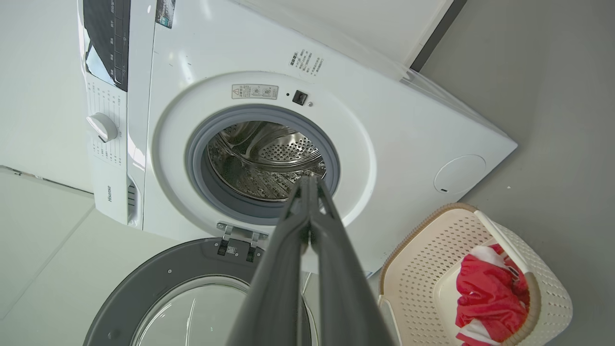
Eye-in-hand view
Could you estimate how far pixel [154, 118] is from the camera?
About 0.440 metres.

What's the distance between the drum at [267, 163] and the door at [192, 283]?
About 0.533 metres.

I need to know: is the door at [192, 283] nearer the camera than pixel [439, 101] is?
No.

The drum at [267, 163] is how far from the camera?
About 0.972 metres.

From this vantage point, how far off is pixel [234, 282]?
About 0.568 metres.

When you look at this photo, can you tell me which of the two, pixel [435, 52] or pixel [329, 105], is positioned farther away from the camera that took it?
Pixel [435, 52].

